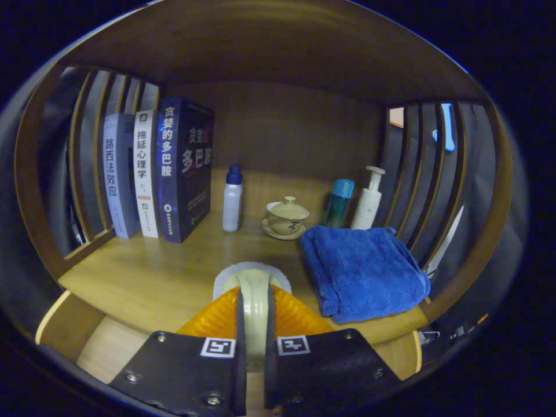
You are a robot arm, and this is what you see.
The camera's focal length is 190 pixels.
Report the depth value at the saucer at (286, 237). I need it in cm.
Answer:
34.2 centimetres
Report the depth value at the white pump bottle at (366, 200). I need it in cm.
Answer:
35.7 centimetres
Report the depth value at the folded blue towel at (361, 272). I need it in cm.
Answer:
20.1 centimetres
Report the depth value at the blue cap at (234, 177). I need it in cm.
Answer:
32.4 centimetres
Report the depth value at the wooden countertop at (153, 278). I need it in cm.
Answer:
19.2 centimetres
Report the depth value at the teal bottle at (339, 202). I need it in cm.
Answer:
35.1 centimetres
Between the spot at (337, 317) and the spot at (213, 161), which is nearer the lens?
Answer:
the spot at (337, 317)
